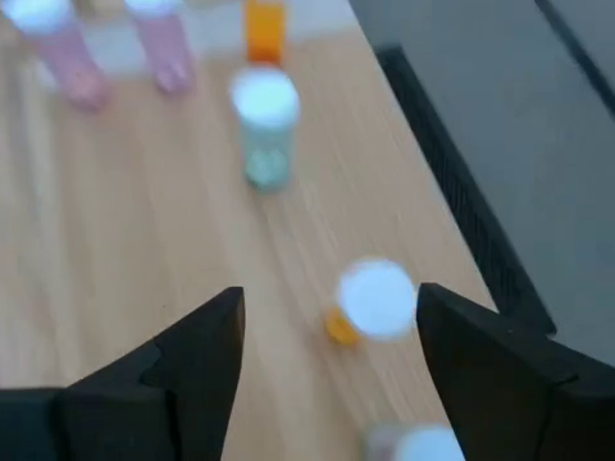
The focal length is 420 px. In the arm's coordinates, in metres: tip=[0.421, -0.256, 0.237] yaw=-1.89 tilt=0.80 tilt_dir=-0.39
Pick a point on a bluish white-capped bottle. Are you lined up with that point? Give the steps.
Bluish white-capped bottle: at (264, 91)
Where the gripper would land if it went straight down: (301, 353)
Error right in the picture: about -0.022 m
Error up in the picture: about 0.092 m
Picture right, in the arm's axes = (cos(yaw), sin(yaw)) = (cos(-1.89), sin(-1.89)) = (-0.314, -0.949)
Picture up, in the arm's axes = (-sin(yaw), cos(yaw)) = (0.949, -0.314)
Move = error right * picture right + error up * picture up = -0.022 * (-0.314, -0.949) + 0.092 * (0.949, -0.314) = (0.094, -0.008) m
Target = tip + move = (0.421, -0.256) + (0.094, -0.008) = (0.515, -0.264) m
Distance to move = sqrt(0.094^2 + (-0.008)^2) = 0.094 m
Lined up (within 0.02 m)? 0.094 >= 0.02, so no
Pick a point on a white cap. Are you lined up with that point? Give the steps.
White cap: at (378, 290)
Where the gripper would land if it went straight down: (301, 353)
Error right in the picture: about 0.020 m
Error up in the picture: about 0.012 m
Picture right, in the arm's axes = (cos(yaw), sin(yaw)) = (cos(-1.89), sin(-1.89)) = (-0.314, -0.949)
Picture up, in the arm's axes = (-sin(yaw), cos(yaw)) = (0.949, -0.314)
Move = error right * picture right + error up * picture up = 0.020 * (-0.314, -0.949) + 0.012 * (0.949, -0.314) = (0.005, -0.023) m
Target = tip + move = (0.421, -0.256) + (0.005, -0.023) = (0.426, -0.279) m
Distance to move = sqrt(0.005^2 + (-0.023)^2) = 0.024 m
Lined up (within 0.02 m)? 0.024 >= 0.02, so no
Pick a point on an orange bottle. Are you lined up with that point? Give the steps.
Orange bottle: at (260, 33)
Where the gripper would land if it went straight down: (301, 353)
Error right in the picture: about -0.026 m
Error up in the picture: about 0.164 m
Picture right, in the arm's axes = (cos(yaw), sin(yaw)) = (cos(-1.89), sin(-1.89)) = (-0.314, -0.949)
Picture up, in the arm's axes = (-sin(yaw), cos(yaw)) = (0.949, -0.314)
Move = error right * picture right + error up * picture up = -0.026 * (-0.314, -0.949) + 0.164 * (0.949, -0.314) = (0.164, -0.027) m
Target = tip + move = (0.421, -0.256) + (0.164, -0.027) = (0.585, -0.283) m
Distance to move = sqrt(0.164^2 + (-0.027)^2) = 0.166 m
Lined up (within 0.02 m)? 0.166 >= 0.02, so no
